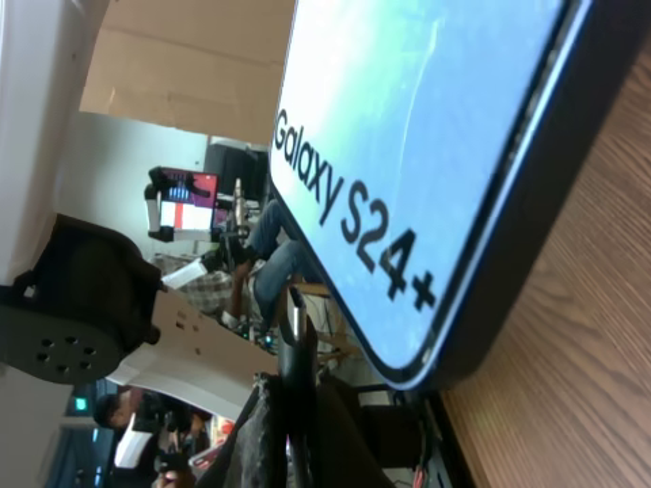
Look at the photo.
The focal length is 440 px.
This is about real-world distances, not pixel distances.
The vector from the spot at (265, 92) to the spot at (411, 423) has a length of 0.579 metres.
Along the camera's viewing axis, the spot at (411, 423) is 0.458 metres out.
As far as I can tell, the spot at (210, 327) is 0.340 metres from the camera.
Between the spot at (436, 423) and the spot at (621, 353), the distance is 0.215 metres.
